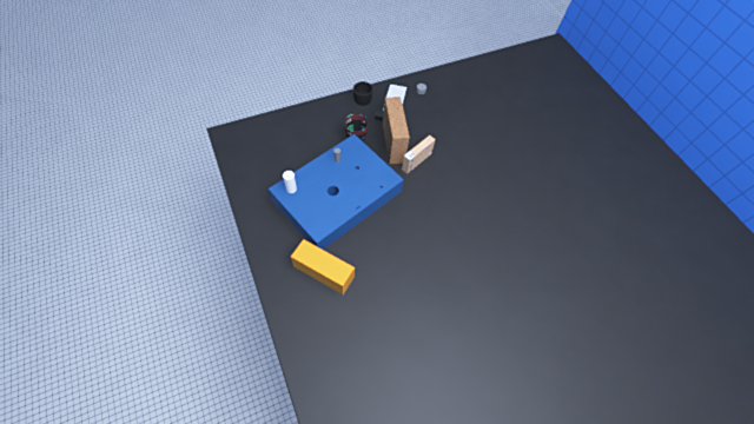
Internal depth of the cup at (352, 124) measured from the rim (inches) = 1.9
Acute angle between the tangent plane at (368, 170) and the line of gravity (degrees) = 90
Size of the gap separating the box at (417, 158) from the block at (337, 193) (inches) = 1.6
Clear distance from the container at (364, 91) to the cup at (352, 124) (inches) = 2.9
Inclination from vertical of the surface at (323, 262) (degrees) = 90
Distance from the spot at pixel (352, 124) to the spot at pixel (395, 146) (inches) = 5.2
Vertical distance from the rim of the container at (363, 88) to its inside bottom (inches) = 1.1
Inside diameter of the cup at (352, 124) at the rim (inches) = 1.9
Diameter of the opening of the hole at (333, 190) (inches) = 0.9
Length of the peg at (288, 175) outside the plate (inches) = 1.8
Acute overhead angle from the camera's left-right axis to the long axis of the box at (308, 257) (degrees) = 29
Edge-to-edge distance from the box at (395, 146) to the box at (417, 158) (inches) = 0.3
